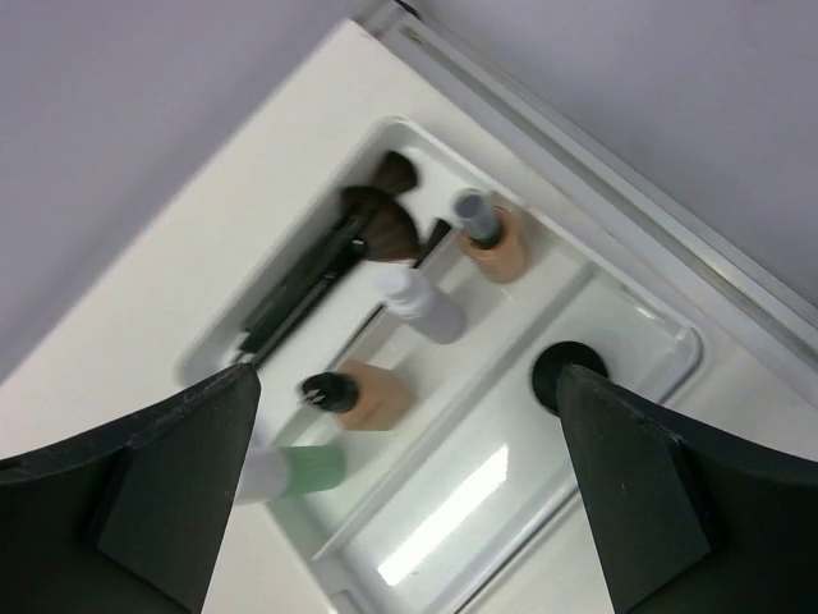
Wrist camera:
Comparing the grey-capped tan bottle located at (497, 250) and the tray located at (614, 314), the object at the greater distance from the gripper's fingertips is the tray.
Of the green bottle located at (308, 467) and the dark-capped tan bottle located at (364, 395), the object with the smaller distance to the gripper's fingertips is the dark-capped tan bottle.
